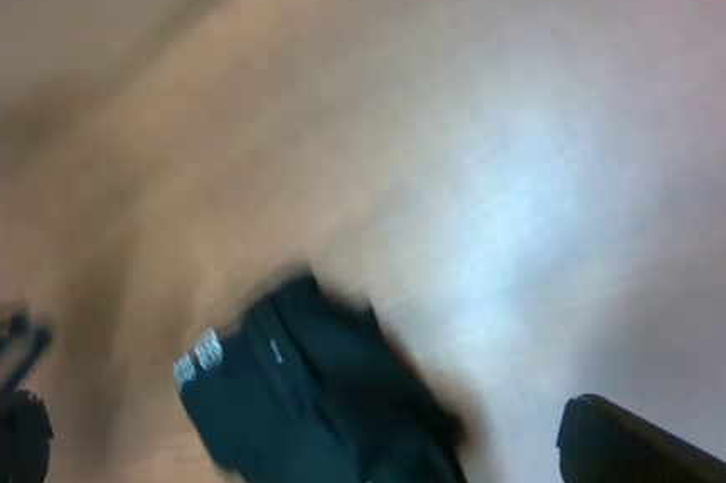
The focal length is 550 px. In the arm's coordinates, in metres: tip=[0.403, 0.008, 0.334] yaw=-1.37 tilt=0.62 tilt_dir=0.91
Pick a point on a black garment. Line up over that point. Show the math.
Black garment: at (320, 419)
Where the gripper would land: (501, 278)
Gap right in the picture: about -0.114 m
Gap up in the picture: about -0.099 m
Picture right, in the arm's axes = (cos(yaw), sin(yaw)) = (cos(-1.37), sin(-1.37)) = (0.199, -0.980)
Picture up, in the arm's axes = (-sin(yaw), cos(yaw)) = (0.980, 0.199)
Move = gap right * picture right + gap up * picture up = -0.114 * (0.199, -0.980) + (-0.099) * (0.980, 0.199) = (-0.120, 0.092) m
New position = tip + move = (0.403, 0.008) + (-0.120, 0.092) = (0.283, 0.100) m
Length of the move = sqrt((-0.120)^2 + 0.092^2) = 0.151 m
Lined up to begin with (within 0.02 m)? 0.151 >= 0.02, so no
